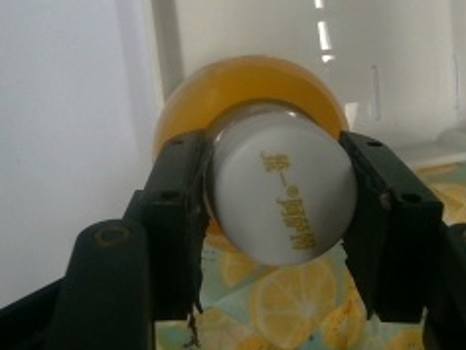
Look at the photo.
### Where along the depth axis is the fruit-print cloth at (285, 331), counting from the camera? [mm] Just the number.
189

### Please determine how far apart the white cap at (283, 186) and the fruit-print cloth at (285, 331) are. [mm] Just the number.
124

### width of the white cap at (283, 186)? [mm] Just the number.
31

